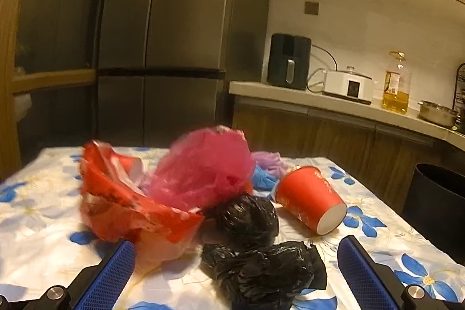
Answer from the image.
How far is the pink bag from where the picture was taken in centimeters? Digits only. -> 25.3
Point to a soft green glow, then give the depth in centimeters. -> not in the image
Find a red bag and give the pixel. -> (x=127, y=199)
